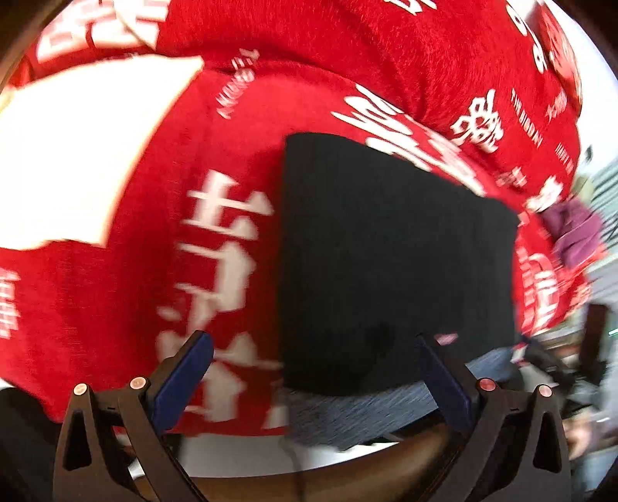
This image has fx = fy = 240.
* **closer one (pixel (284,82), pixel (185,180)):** pixel (185,180)
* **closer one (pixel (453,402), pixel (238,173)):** pixel (453,402)
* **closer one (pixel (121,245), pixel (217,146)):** pixel (121,245)
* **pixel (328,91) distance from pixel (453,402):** 417mm
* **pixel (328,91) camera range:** 318mm
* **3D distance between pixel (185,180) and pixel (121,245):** 76mm
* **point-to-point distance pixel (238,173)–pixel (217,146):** 42mm
